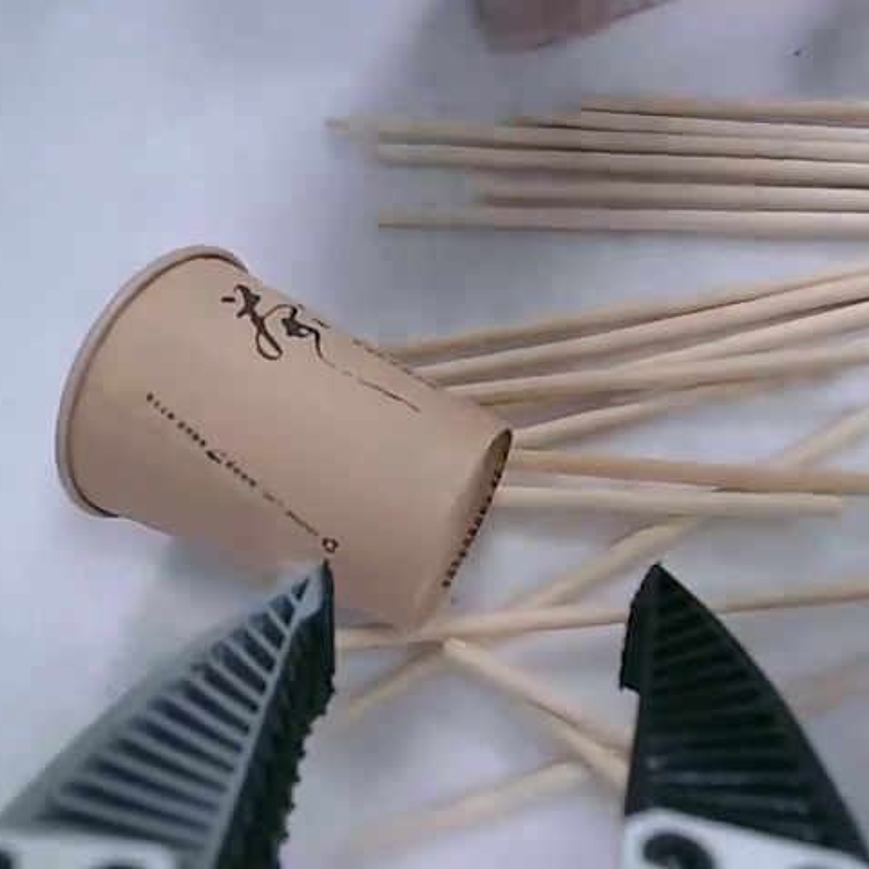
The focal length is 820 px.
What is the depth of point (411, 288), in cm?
22.3
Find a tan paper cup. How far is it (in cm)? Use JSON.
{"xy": [230, 424], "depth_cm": 15.1}
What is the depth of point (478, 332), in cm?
20.9
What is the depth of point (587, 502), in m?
0.19
